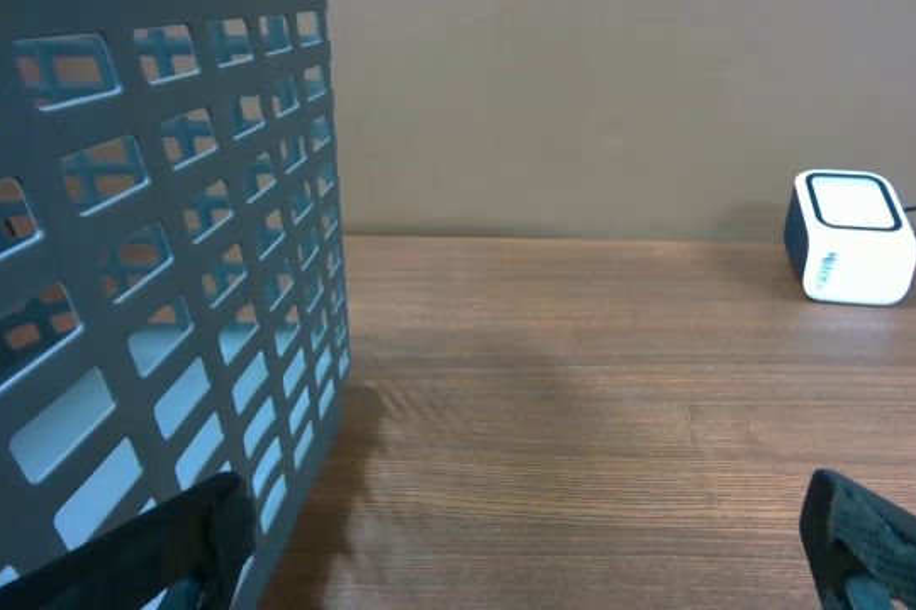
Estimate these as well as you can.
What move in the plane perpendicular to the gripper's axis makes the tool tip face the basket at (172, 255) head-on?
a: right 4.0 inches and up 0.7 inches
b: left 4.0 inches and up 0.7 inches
b
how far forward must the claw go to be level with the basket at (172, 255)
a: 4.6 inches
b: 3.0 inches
b
